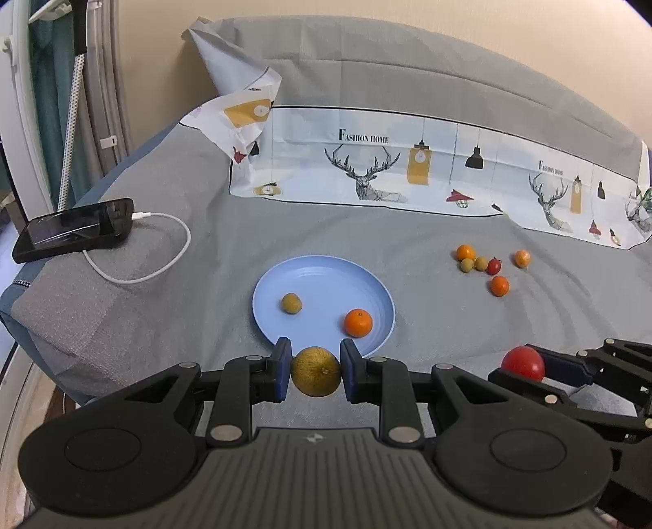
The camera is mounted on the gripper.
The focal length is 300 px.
In image terms, the vertical direction the black phone must move to reach the brownish-yellow round fruit at x=316, y=371 is down.
Along the image's vertical axis, the black phone is displaced from the small orange at x=358, y=322 in this direction: up.
The black phone sits, compared with the small orange at x=358, y=322, to the left in the photo.
the black phone is the destination; in depth from the camera, the small orange at x=358, y=322 goes closer
